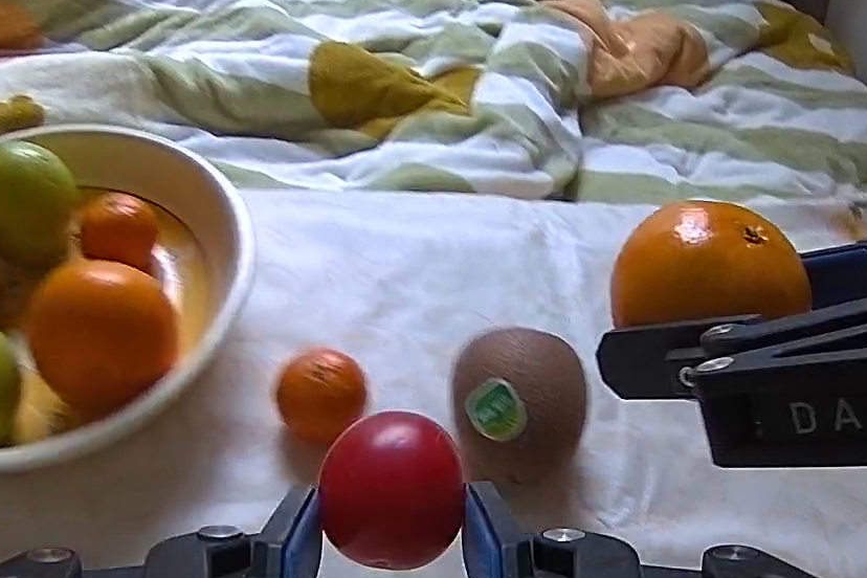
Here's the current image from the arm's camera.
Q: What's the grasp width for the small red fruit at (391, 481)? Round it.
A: approximately 3 cm
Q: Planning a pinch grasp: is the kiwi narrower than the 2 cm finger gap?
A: no
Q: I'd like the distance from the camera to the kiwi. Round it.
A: approximately 27 cm
